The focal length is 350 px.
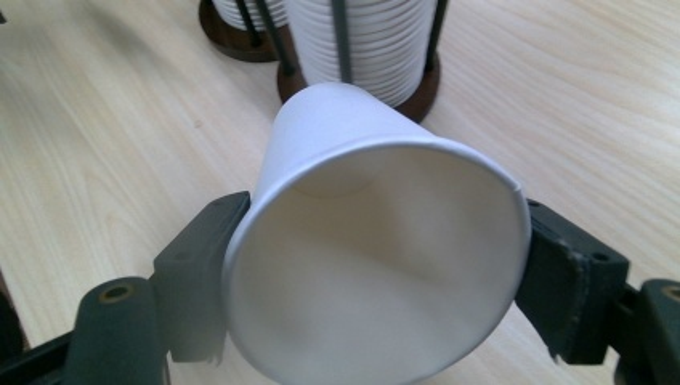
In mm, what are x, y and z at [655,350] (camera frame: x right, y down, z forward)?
(51, 25, 56)

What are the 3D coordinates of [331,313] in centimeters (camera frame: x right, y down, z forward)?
(-0.2, 3.3, 9.5)

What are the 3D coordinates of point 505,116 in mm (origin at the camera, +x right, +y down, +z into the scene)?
(103, -47, 214)

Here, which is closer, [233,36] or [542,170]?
[542,170]

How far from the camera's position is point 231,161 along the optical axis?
0.23 meters

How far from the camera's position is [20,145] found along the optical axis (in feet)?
0.83

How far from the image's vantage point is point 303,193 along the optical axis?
161 mm

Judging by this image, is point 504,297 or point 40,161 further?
point 40,161

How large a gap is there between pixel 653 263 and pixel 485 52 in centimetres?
15.5

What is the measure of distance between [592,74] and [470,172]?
20.0 cm

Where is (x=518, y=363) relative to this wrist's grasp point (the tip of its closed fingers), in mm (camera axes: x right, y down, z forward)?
(77, 76, 53)

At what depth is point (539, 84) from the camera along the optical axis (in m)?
0.22

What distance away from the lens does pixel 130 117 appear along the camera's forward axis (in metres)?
0.25

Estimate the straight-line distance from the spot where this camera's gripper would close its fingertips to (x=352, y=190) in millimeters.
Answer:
51

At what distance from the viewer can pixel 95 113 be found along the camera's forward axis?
0.26 meters

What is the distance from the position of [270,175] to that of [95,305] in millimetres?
37

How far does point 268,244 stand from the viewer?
0.11m

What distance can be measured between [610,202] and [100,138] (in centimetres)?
32.6

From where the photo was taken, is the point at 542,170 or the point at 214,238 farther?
the point at 542,170

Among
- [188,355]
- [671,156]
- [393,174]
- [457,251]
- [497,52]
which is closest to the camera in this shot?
[188,355]

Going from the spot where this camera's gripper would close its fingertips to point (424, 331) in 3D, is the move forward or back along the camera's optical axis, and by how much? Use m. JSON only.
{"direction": "back", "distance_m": 0.021}

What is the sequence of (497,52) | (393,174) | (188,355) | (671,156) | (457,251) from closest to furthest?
(188,355)
(457,251)
(393,174)
(671,156)
(497,52)

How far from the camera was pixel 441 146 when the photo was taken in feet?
0.20

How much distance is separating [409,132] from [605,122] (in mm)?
205

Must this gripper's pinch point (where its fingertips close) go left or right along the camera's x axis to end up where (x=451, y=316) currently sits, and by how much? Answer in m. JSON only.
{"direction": "right", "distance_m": 0.020}

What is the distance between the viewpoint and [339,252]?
4.81 inches

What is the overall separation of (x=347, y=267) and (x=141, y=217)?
0.17 m
